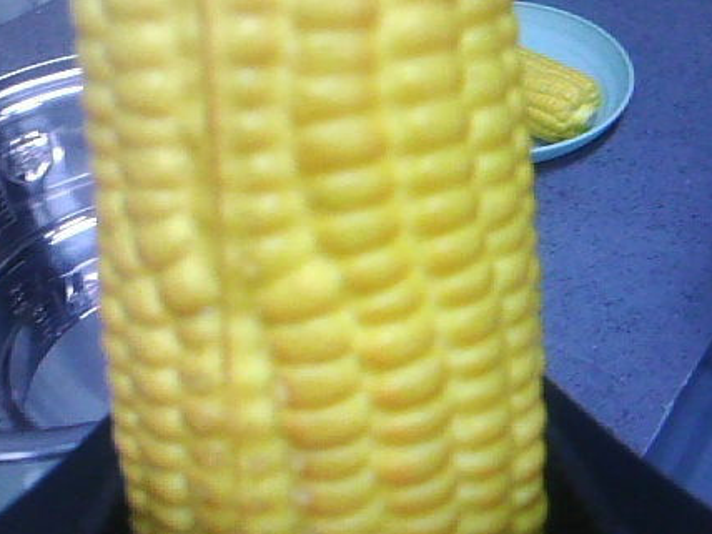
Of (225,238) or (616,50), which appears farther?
(616,50)

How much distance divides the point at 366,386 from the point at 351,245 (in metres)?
0.01

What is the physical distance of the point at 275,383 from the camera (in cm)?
7.8

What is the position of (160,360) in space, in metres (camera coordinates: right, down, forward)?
(-0.019, 0.009, 0.081)

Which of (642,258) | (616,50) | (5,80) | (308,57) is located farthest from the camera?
(616,50)

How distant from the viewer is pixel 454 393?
82 millimetres

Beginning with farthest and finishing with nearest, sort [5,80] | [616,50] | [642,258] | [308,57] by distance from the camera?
[616,50] → [642,258] → [5,80] → [308,57]

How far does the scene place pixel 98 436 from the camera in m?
0.10

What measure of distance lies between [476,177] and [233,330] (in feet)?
0.09

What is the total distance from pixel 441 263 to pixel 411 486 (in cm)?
2.2

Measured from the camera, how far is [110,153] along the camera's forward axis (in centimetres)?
7.8

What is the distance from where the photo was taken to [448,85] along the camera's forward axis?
76 millimetres

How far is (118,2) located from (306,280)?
1.19 inches

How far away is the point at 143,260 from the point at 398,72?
0.03 meters

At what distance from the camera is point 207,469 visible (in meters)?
0.08

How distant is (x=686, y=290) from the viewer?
1.632 ft

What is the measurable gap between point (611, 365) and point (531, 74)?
0.22 metres

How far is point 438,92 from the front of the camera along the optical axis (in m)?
0.08

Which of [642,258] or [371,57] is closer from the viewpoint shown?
[371,57]

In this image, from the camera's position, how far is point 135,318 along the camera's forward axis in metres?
0.08

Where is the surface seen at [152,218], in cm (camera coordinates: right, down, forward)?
(-1.9, -0.5, 7.7)

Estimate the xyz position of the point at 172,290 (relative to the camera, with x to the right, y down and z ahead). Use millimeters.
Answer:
(-17, 2, 78)

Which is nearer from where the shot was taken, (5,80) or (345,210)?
(345,210)
